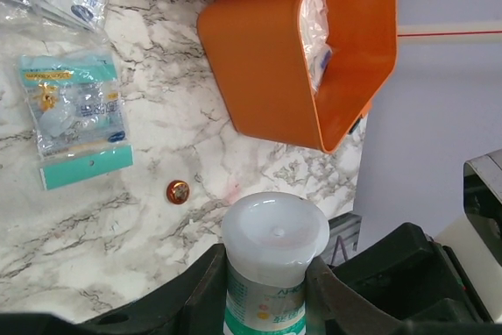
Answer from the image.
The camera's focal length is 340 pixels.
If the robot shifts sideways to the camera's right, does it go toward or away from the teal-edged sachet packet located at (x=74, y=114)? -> away from
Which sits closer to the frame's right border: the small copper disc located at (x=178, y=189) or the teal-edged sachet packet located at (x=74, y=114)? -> the small copper disc
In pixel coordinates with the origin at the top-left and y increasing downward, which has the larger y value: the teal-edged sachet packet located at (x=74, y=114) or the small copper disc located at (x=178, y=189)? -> the small copper disc
